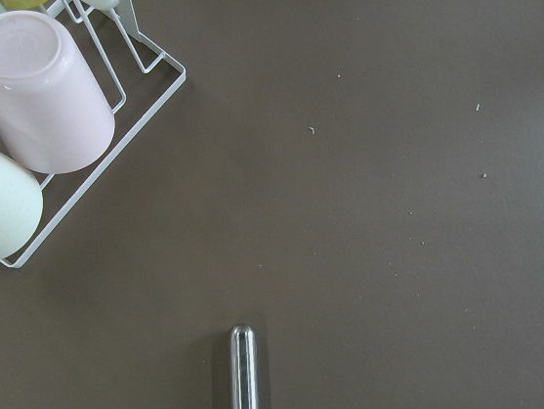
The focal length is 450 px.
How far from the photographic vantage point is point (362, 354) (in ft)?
1.326

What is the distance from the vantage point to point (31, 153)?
0.936ft

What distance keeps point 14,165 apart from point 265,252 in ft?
0.695

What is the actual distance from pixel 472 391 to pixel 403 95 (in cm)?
28.8

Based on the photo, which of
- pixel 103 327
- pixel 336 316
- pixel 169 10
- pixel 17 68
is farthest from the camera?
pixel 169 10

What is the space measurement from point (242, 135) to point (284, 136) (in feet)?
0.131

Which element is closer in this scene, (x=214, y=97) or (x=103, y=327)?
(x=103, y=327)

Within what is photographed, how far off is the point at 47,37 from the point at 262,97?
8.65 inches

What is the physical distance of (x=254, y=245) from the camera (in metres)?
0.408

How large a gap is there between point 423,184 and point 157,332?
28.3cm

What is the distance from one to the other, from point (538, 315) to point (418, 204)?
0.156 m

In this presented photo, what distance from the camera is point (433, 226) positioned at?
0.439 meters

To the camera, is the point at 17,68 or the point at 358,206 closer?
the point at 17,68

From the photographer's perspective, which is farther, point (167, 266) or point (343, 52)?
point (343, 52)

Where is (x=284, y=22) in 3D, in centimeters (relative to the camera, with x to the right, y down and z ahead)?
(1.2, -18.0, 45.7)

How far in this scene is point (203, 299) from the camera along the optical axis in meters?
0.391

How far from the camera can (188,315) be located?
38.7 centimetres

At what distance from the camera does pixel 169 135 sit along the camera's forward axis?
0.416m

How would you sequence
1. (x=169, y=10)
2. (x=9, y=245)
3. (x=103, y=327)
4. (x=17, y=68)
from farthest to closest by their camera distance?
(x=169, y=10)
(x=103, y=327)
(x=9, y=245)
(x=17, y=68)

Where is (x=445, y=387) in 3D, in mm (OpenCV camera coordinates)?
(157, 166, 410)

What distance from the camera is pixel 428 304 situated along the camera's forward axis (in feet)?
1.388

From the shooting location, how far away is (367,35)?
46.9 centimetres

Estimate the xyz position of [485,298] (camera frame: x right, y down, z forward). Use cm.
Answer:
(20.2, 8.9, 43.3)
